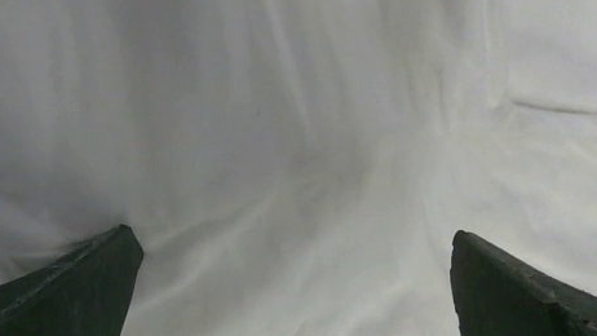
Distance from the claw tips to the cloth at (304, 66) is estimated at 4.9 cm.
